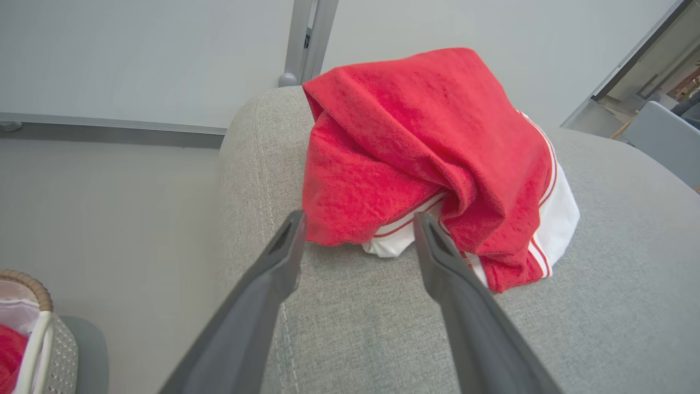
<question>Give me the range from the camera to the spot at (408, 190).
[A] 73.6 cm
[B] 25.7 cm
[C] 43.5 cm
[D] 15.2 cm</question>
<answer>D</answer>
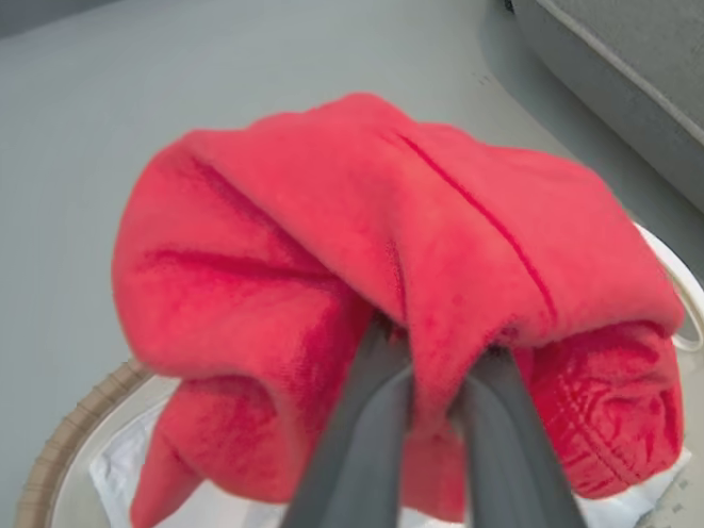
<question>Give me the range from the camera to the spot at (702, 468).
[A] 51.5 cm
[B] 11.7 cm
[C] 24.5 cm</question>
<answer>C</answer>
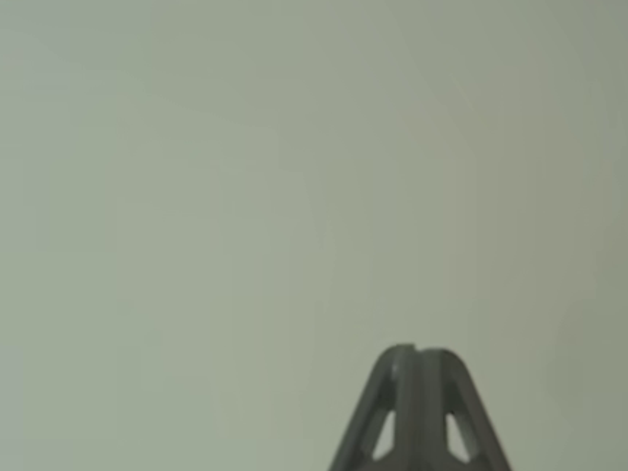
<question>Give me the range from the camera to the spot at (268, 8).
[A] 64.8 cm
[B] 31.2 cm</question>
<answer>A</answer>
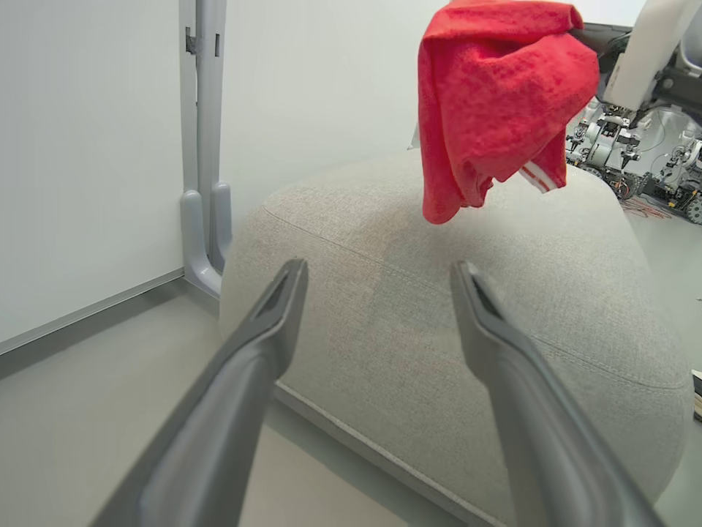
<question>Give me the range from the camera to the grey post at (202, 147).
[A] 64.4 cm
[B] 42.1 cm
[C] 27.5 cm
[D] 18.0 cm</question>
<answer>A</answer>
